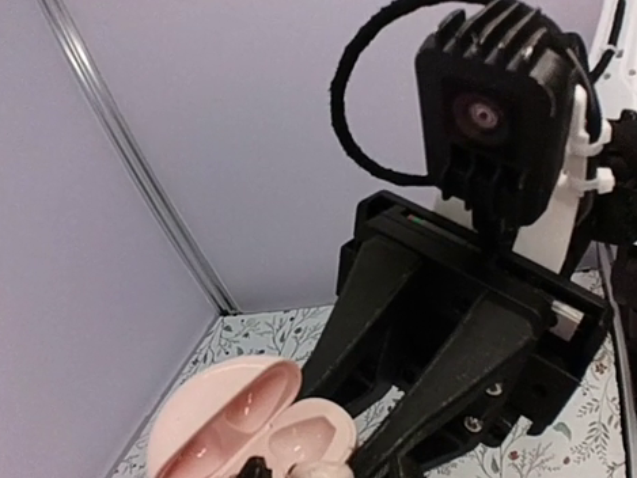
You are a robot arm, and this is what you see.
The real-world distance between the point at (166, 74) and the point at (205, 425) is approximately 0.732m.
The real-world distance between the point at (395, 211) and the point at (31, 355) is approximately 0.660m.
The real-world distance between the point at (610, 409) and the point at (383, 370) is approximately 0.393m.
In terms of distance to the camera, between the point at (166, 74) and the point at (610, 409) the larger belongs to the point at (166, 74).
The camera's distance to the point at (541, 204) comes out to 0.107m.
Out of the point at (205, 425) and the point at (31, 355), the one further from the camera is the point at (31, 355).
The estimated depth of the point at (395, 211) from the camera is 0.166m.
